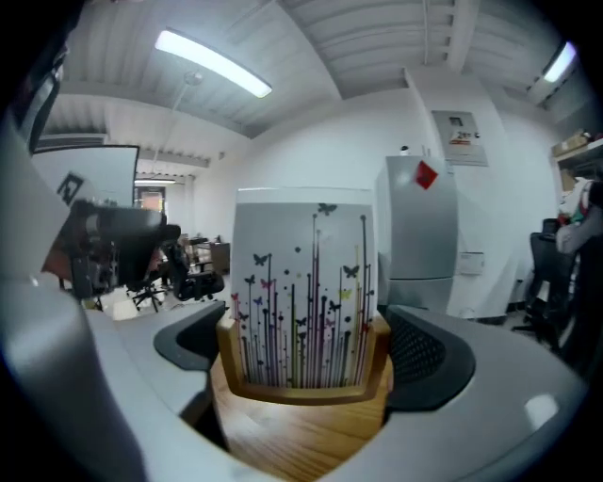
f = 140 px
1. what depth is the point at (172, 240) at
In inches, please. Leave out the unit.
45.5
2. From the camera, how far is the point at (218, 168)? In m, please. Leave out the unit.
2.730
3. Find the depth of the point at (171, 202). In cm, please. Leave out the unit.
309.8
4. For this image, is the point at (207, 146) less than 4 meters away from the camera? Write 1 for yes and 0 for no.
1
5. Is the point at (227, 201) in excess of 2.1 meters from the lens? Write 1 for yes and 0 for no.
1
